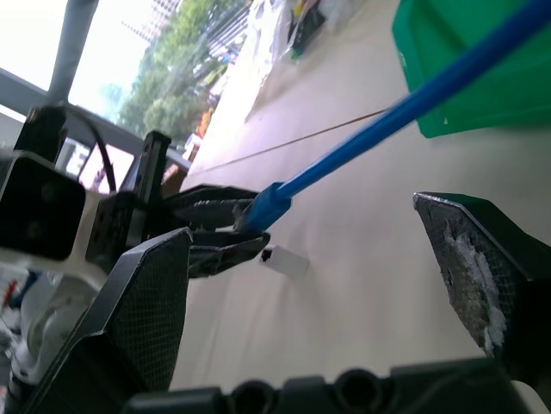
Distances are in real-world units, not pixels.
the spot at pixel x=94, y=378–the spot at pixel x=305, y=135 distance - 331 mm
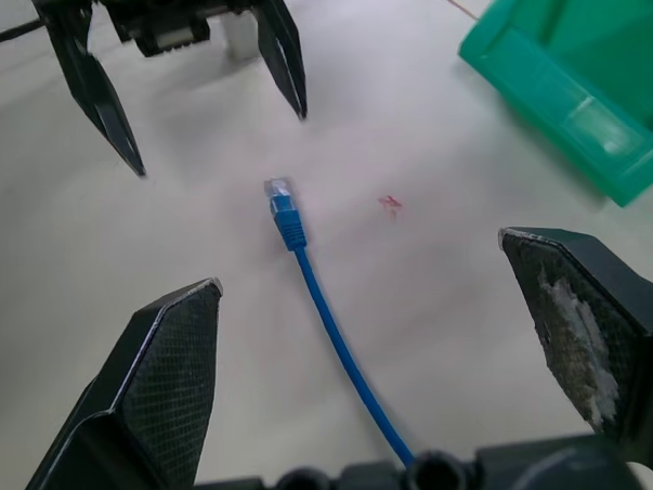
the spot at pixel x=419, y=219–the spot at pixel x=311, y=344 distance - 82 mm
